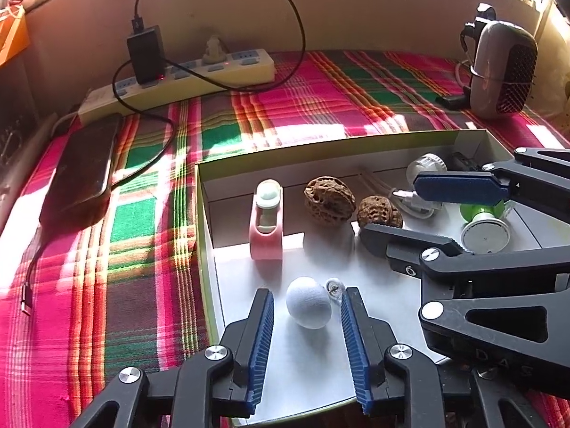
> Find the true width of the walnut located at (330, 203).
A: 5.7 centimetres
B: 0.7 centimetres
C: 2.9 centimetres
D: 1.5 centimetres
C: 2.9 centimetres
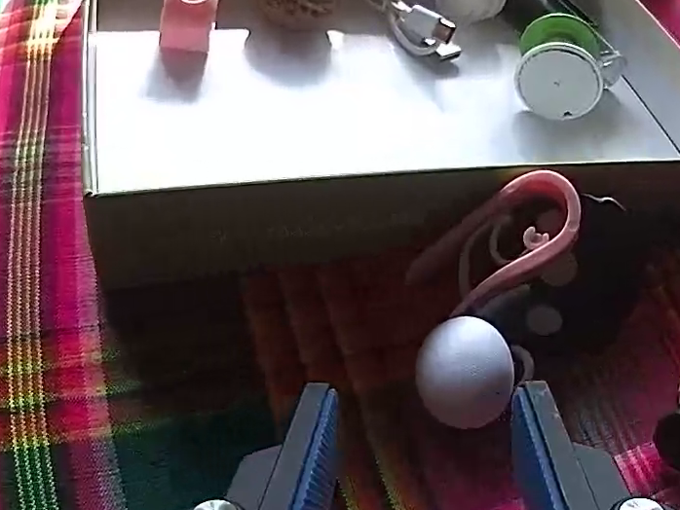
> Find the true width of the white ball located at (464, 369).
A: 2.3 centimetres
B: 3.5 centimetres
A: 2.3 centimetres
